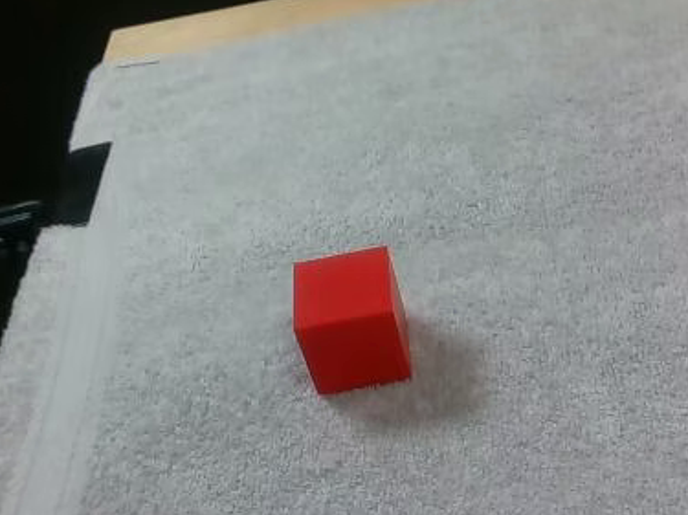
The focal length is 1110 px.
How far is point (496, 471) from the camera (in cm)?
40.3
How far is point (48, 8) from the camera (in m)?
1.00
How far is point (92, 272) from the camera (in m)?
0.53
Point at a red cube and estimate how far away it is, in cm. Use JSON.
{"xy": [349, 316], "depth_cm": 42.0}
